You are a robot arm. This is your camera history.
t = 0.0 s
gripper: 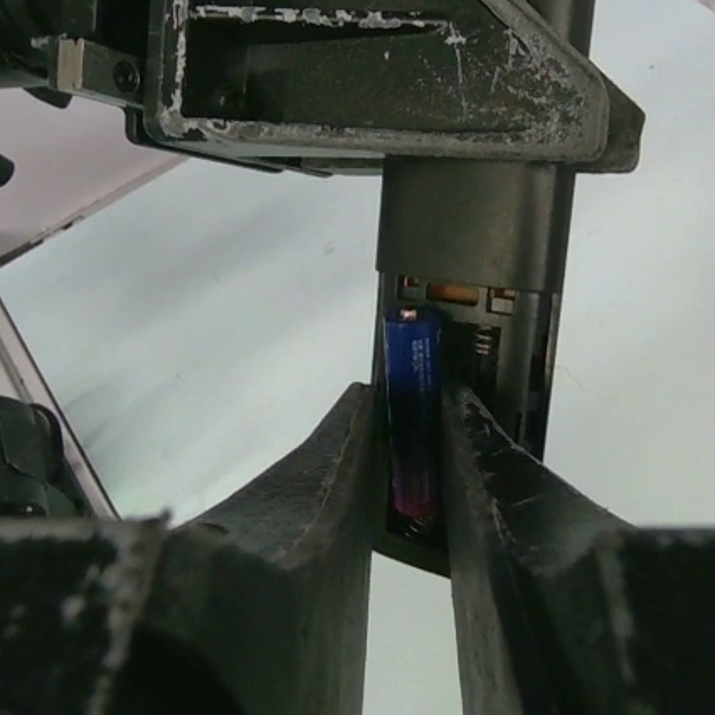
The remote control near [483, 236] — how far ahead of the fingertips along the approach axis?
Looks like 1.4cm.

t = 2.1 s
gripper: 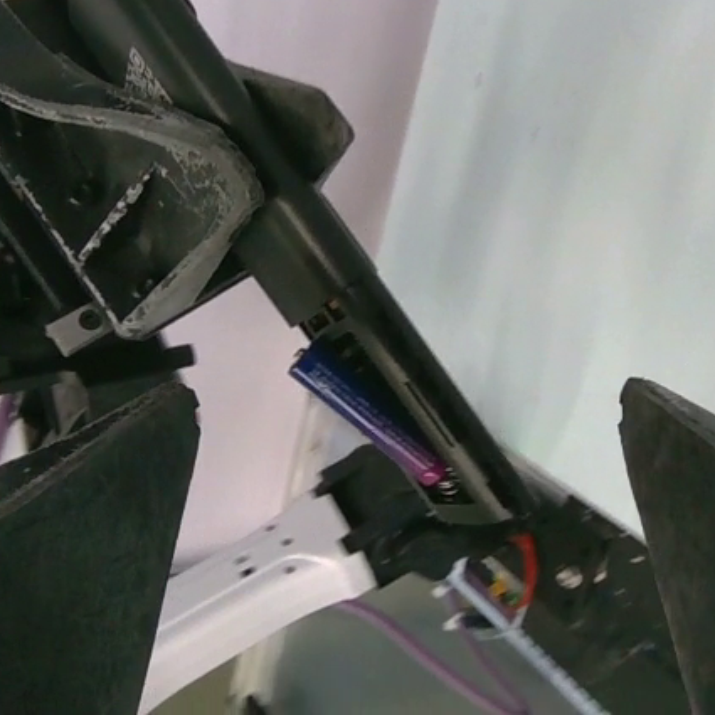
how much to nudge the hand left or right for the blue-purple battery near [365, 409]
0.9cm to the left to line up with the blue-purple battery near [365, 409].

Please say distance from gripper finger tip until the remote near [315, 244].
About 3.7cm from the remote near [315, 244].

